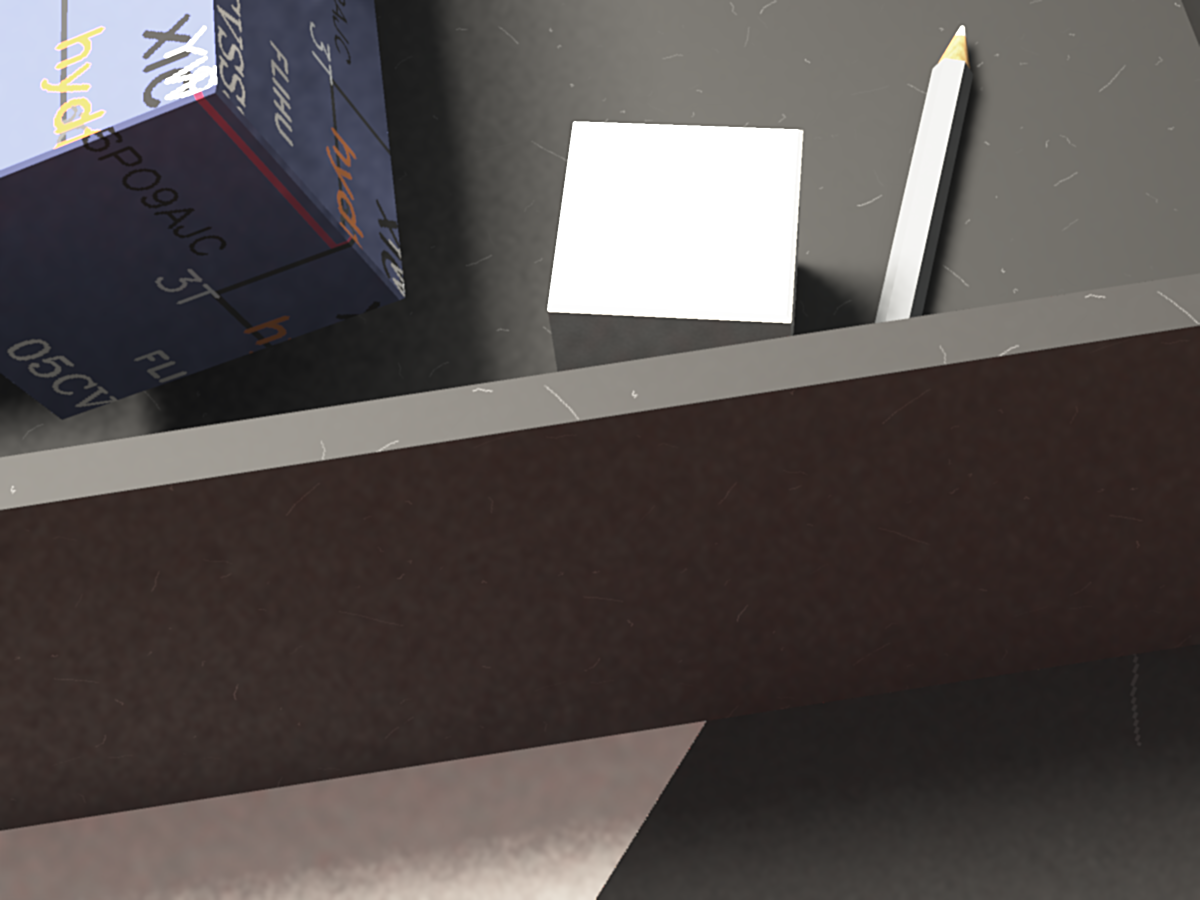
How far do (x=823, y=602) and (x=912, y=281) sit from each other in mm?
102

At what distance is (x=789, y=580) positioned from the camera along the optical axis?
32.4 cm

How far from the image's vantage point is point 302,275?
1.164ft

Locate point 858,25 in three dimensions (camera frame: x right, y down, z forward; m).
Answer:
(0.062, -0.102, 0.457)

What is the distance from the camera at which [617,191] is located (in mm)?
378

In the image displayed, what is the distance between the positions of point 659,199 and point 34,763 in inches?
6.29

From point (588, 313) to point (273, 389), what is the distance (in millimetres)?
87

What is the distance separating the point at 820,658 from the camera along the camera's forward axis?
0.355 meters

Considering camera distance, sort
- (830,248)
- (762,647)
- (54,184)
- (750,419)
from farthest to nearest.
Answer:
(830,248)
(762,647)
(54,184)
(750,419)

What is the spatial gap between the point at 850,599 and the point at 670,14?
18.6 cm

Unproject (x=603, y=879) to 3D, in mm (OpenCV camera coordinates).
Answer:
(1, 81, 359)

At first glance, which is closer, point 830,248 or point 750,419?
point 750,419

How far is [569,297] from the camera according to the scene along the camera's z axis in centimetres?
36.6

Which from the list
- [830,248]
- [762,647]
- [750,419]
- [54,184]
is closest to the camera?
[750,419]

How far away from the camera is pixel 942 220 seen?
427mm

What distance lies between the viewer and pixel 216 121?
316 millimetres

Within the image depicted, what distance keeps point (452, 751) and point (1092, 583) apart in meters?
0.125

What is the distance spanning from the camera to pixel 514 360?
416 millimetres

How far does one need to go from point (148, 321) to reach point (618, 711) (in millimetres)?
116

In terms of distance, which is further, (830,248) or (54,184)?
(830,248)

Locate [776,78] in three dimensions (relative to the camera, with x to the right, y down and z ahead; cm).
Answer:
(4.2, -8.8, 45.1)

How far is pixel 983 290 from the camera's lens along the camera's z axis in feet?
1.367
